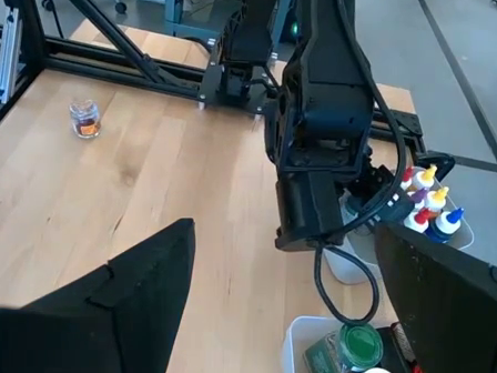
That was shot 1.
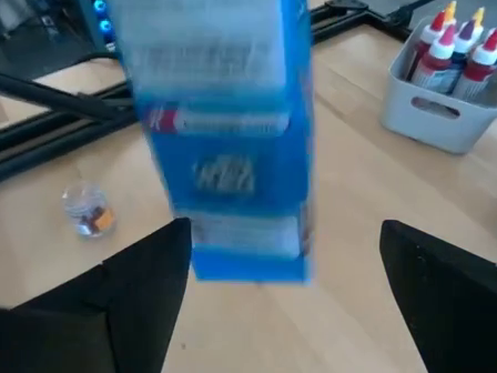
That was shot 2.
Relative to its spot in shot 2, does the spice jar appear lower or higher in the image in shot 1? higher
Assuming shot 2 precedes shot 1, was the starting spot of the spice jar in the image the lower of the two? yes
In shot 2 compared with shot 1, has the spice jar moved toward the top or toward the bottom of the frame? toward the bottom
